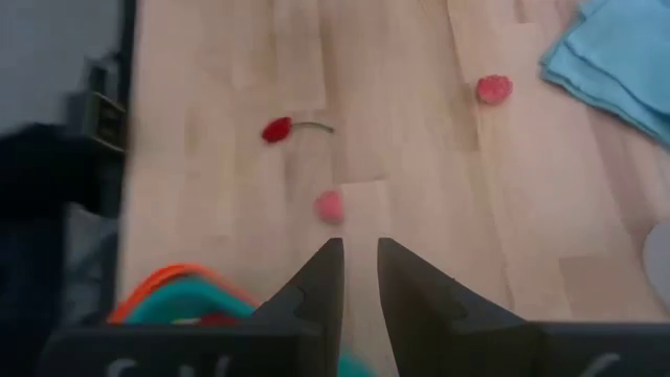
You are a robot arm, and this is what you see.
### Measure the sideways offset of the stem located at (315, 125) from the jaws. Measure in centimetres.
Left 2.7 cm.

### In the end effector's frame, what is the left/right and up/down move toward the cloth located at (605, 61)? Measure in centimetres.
Right 25.7 cm; up 5.8 cm.

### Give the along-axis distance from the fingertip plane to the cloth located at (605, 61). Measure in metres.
0.257 m.

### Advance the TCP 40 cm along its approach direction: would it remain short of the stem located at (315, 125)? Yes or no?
No.

